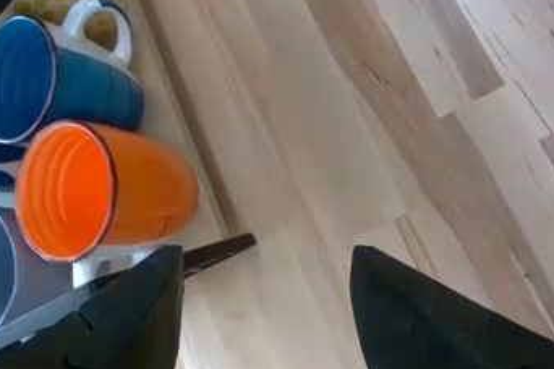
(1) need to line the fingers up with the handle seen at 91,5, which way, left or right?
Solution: Left!
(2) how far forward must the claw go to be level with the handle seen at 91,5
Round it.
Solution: The handle seen at 91,5: 27cm.
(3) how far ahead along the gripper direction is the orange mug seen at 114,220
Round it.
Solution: Approximately 18cm.
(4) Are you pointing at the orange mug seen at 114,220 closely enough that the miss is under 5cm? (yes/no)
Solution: no
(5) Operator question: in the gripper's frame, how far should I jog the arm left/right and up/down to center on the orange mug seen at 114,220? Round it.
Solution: It's 7cm left and 7cm down.
